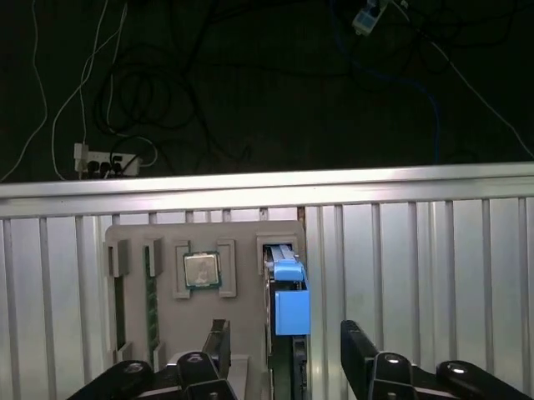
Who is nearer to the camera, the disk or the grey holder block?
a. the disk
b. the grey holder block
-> a
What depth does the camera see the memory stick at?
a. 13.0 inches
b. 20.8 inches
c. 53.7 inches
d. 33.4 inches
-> a
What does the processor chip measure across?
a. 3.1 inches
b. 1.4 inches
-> b
